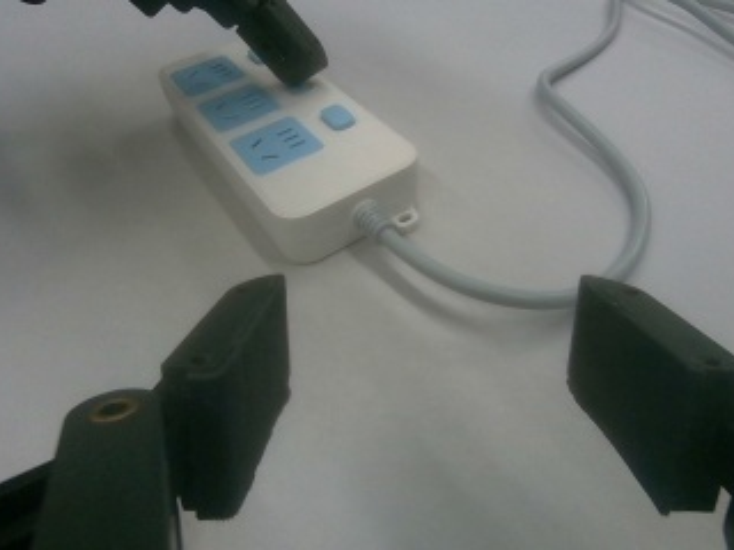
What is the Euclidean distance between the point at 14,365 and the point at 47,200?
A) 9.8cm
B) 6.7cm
A)
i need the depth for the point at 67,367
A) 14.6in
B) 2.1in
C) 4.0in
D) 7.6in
D)
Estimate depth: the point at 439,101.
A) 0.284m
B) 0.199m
A)
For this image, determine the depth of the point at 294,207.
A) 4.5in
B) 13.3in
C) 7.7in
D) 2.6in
C)
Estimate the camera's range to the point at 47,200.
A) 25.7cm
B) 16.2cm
A)
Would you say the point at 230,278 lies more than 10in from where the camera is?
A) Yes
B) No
B)
